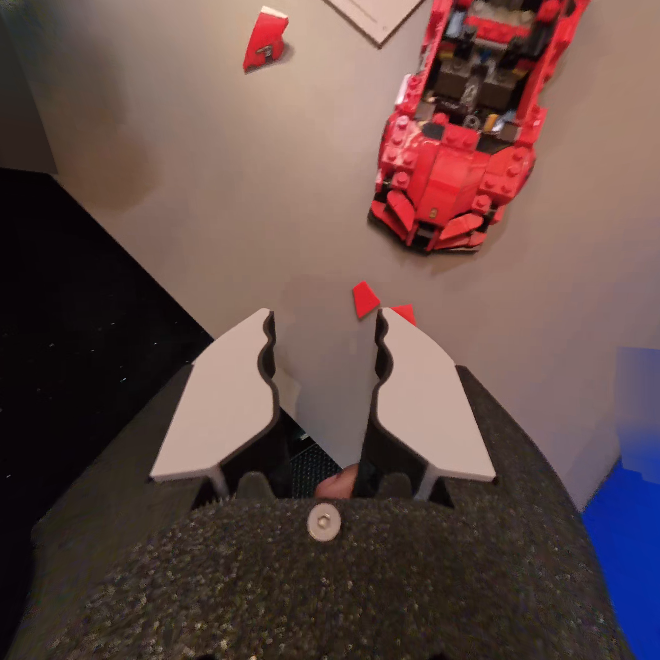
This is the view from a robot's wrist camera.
Input: Give an estimate of the distance between the surface at (54,412) and the surface at (14,228). Roughly is fine. Reply in plain English.
Output: A straight line from the surface at (54,412) to the surface at (14,228) would be 5 inches long.
Input: Give an estimate of the distance between the surface at (389,385) and the surface at (6,469). Roughly is fine. Reply in plain English.
Output: A straight line from the surface at (389,385) to the surface at (6,469) would be 10 inches long.
Input: Give an estimate of the distance between the surface at (183,270) and the surface at (154,304). Roughly is fine. Reply in plain English.
Output: A straight line from the surface at (183,270) to the surface at (154,304) would be 1 inch long.
Input: Say whether the surface at (389,385) is located less than 1.7 inches from the camera that shot this.
Output: Nope.
Input: I need to know: is the surface at (267,338) nearer the camera than the surface at (14,228) is?
Output: Yep.
Input: does the camera sit more than 5.4 inches from the surface at (154,304)
Output: Yep.
Input: What is the distance between the camera and the surface at (6,469)? Roughly is fine. Reply in plain English.
Output: In camera coordinates, the surface at (6,469) has a depth of 7 inches.
